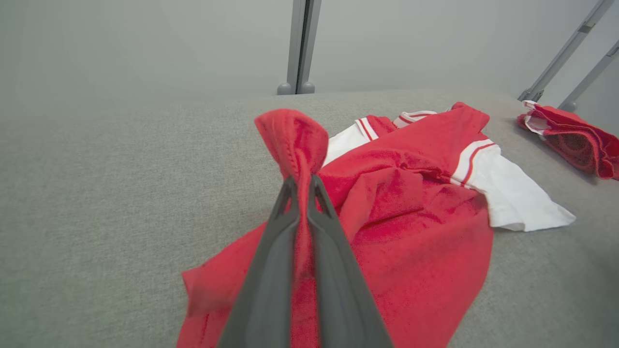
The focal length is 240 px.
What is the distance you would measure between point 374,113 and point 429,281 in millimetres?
245

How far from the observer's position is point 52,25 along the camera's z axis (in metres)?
0.419

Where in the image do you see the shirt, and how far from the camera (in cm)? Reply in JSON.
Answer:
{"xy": [410, 207], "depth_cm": 19.2}

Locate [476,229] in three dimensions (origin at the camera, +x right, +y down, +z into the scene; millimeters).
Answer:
(144, 55, 200)

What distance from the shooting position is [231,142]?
267mm

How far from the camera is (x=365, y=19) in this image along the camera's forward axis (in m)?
0.590

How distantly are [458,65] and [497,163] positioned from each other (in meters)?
0.654

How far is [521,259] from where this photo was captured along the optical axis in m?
0.206

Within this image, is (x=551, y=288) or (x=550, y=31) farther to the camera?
(x=550, y=31)

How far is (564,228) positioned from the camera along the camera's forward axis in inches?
9.39

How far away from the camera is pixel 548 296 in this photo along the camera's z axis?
18.8 cm

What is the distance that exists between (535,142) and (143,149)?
1.762 feet

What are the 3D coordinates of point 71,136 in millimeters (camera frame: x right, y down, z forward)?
(-267, -34, 255)

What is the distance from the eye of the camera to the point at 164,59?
1.704 feet

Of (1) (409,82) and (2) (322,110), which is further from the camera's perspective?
(1) (409,82)

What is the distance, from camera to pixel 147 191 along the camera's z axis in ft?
0.678

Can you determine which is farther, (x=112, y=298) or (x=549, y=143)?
(x=549, y=143)

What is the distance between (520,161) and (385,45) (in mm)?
484
